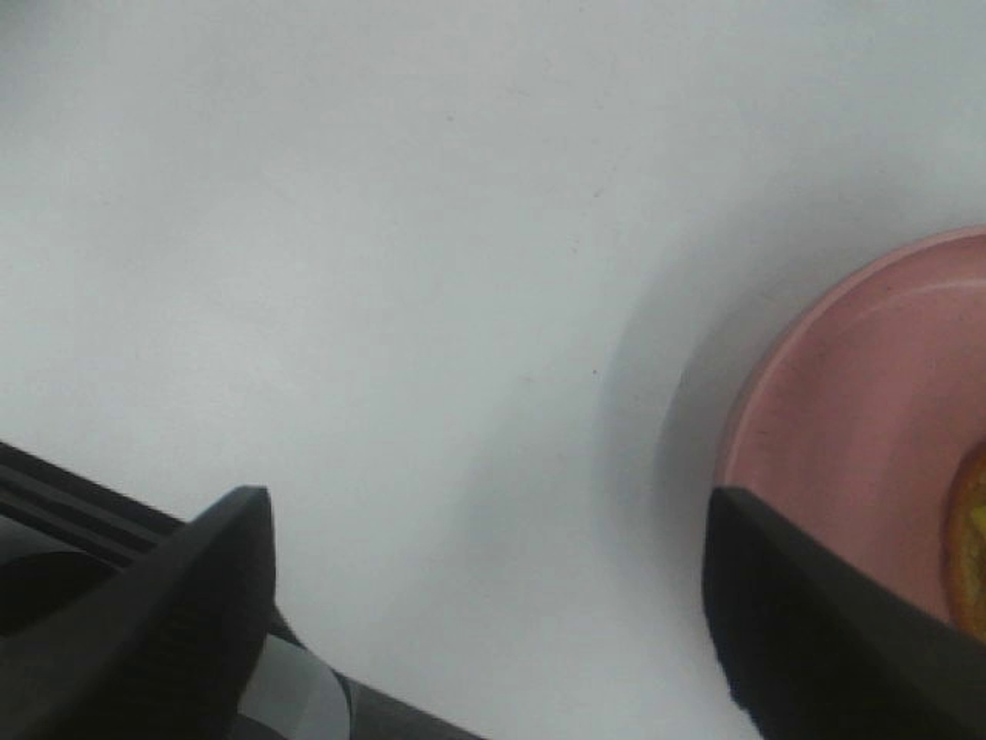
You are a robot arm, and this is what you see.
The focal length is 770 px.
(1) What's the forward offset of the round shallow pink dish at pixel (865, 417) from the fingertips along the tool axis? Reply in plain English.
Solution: Close to 14.0 cm.
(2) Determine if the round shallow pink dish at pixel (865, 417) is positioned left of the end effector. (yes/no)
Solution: No.
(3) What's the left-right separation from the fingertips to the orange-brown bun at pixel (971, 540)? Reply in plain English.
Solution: From here, 15.1 cm right.
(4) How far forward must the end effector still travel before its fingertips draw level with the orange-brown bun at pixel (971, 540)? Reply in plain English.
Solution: 10.0 cm more.
